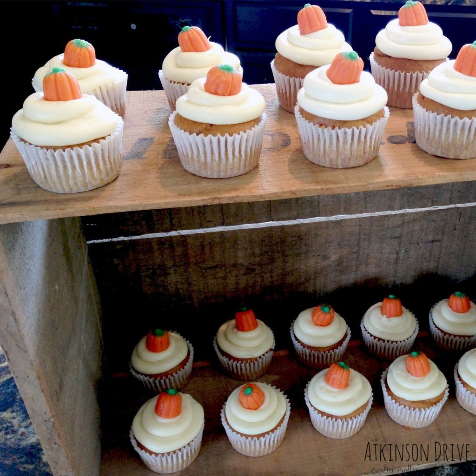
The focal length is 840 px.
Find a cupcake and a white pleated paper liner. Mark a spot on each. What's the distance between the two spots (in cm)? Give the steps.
Cupcake: pixel (68, 137), depth ~ 52.1 cm
White pleated paper liner: pixel (74, 163), depth ~ 52.8 cm
Gap across the image ~ 1.6 cm
Depth gap = 52.8 - 52.1 = 0.7 cm
Distance = sqrt(gap across the image**2 + depth gap**2) = sqrt(1.6**2 + 0.7**2) = 1.7 cm
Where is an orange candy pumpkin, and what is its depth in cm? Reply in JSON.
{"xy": [60, 86], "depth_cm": 52.5}
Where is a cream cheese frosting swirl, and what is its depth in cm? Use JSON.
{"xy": [62, 121], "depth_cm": 52.4}
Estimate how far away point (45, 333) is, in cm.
57.7
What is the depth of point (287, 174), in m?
0.548
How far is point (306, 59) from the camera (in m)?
0.606
